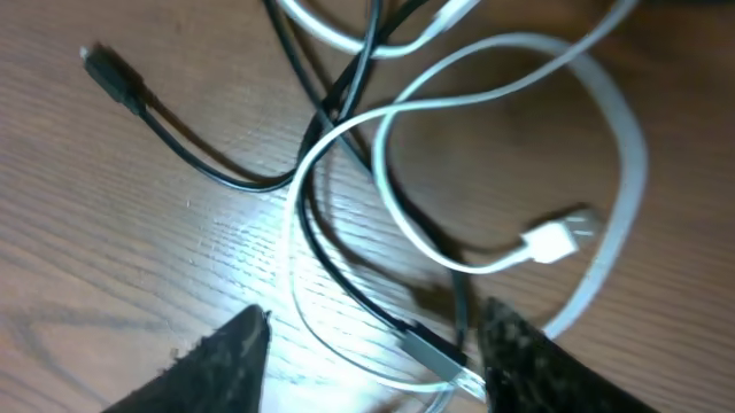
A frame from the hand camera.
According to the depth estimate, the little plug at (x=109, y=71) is 16.7 cm from the camera.
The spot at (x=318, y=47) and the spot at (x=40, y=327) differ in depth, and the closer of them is the spot at (x=318, y=47).
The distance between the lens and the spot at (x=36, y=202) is 19.2 cm.
